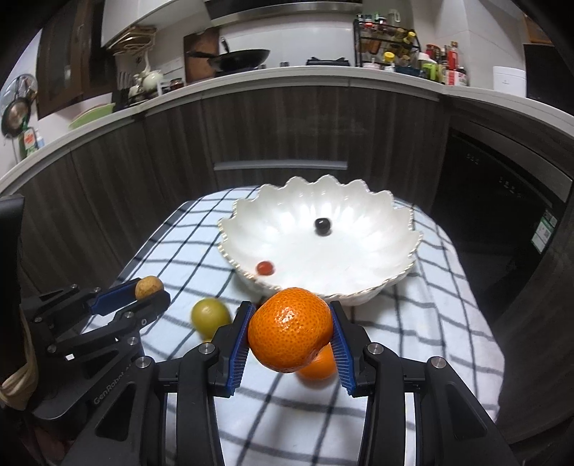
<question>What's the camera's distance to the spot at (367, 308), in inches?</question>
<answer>10.0 inches</answer>
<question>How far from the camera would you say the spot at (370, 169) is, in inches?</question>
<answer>31.9 inches</answer>
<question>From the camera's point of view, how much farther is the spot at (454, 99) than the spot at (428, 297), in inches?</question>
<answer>9.7 inches</answer>
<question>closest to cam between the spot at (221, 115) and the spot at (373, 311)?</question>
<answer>The spot at (373, 311)</answer>
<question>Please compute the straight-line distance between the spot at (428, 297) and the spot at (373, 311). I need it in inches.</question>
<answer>3.1 inches</answer>
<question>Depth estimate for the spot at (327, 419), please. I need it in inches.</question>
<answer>6.2 inches</answer>
